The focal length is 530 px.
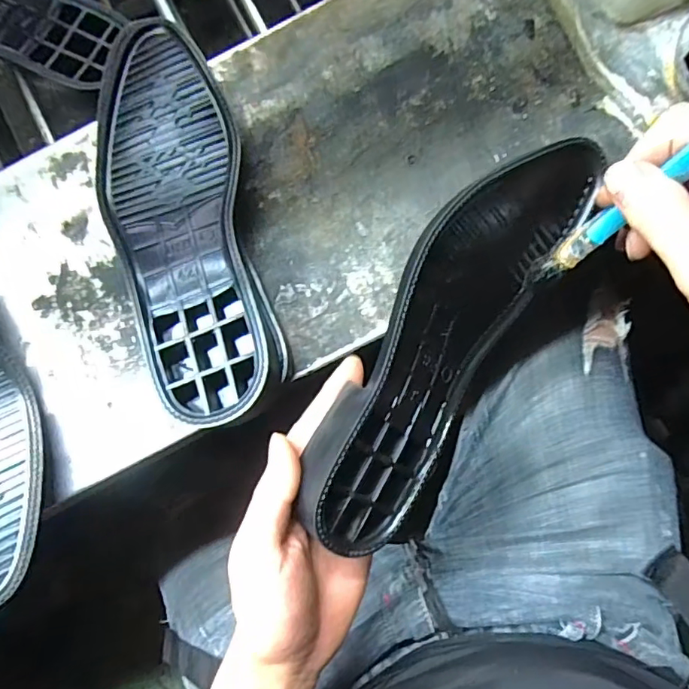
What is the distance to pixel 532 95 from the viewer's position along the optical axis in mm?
372

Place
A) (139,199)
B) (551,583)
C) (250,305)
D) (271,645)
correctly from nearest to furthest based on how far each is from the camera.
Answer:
1. (271,645)
2. (250,305)
3. (139,199)
4. (551,583)

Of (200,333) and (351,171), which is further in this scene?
(351,171)

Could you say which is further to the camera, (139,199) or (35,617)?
(35,617)

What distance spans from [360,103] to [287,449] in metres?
0.25

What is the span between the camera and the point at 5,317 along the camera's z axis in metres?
0.37

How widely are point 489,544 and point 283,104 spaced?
39.0 cm

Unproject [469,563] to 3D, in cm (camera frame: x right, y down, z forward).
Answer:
(10.7, 18.7, 44.3)

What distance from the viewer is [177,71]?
37.6cm

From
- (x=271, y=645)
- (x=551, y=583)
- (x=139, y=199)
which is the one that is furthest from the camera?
(x=551, y=583)

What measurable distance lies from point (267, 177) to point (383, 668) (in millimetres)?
371

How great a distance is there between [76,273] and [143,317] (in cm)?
9.7

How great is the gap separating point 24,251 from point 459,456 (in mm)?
416

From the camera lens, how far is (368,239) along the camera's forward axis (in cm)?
36.3

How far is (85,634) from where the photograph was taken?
1.00 m

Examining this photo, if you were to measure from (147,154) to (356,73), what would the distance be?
156 mm

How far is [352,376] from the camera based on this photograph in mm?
290

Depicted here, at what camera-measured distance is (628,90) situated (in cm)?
35.1

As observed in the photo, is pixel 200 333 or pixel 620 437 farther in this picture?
pixel 620 437

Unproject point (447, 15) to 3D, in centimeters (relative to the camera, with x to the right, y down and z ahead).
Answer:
(7.3, -23.1, 38.5)

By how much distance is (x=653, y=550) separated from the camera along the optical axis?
40.8cm

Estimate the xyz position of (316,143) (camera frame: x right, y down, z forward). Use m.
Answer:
(-0.020, -0.139, 0.375)

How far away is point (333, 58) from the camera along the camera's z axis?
385mm
